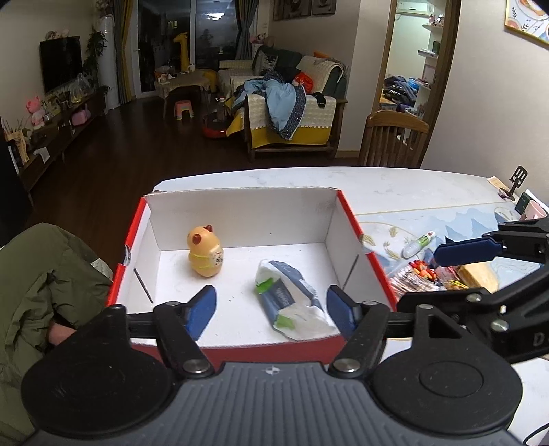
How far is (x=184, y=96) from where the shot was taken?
3103mm

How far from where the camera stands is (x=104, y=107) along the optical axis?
316.7 centimetres

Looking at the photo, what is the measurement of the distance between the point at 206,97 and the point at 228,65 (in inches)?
59.49

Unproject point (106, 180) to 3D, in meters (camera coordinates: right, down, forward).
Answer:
(-1.418, -0.413, 1.853)

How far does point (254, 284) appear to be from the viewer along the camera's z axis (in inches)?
14.20

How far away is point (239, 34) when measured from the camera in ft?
12.059

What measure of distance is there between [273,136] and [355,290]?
1828 millimetres

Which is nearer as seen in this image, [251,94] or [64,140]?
[251,94]

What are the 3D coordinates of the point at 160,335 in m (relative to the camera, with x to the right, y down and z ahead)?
(-0.037, 0.036, 0.075)

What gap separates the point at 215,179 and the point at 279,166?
1549 mm

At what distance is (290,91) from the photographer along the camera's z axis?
1683mm

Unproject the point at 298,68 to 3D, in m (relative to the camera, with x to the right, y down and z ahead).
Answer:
(0.272, -1.614, 2.212)

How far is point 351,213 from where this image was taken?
1.073 feet

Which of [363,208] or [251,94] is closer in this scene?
[363,208]

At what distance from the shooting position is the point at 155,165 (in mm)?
2051

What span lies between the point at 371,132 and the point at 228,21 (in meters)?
4.224

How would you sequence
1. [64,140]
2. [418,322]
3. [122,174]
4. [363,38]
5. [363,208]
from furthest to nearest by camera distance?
[64,140]
[122,174]
[363,38]
[363,208]
[418,322]

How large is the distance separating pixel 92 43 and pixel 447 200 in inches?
185.31

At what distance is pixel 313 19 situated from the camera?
212.9 cm

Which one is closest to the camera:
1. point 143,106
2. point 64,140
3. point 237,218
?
point 237,218

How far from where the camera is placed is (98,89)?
291.5 centimetres

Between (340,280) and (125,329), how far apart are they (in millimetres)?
331
